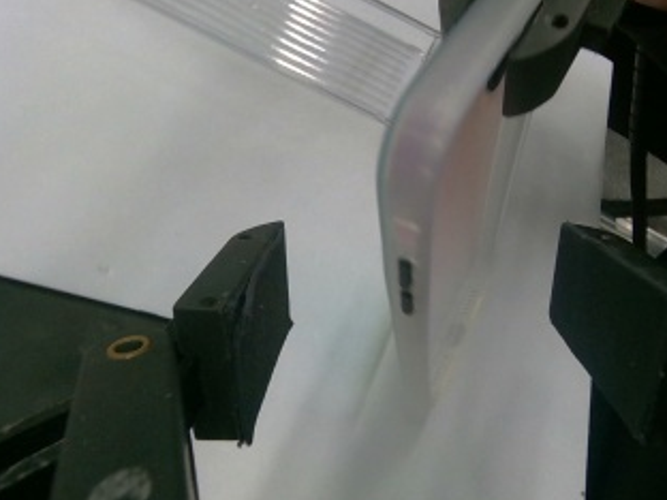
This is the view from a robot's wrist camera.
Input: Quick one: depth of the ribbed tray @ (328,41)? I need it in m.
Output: 0.327 m.
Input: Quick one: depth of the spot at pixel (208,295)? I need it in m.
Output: 0.076 m.
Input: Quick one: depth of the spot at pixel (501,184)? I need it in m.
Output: 0.302 m.
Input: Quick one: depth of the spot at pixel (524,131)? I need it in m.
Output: 0.332 m.
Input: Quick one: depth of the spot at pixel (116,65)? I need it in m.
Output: 0.271 m.
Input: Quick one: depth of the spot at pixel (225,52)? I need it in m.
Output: 0.298 m.
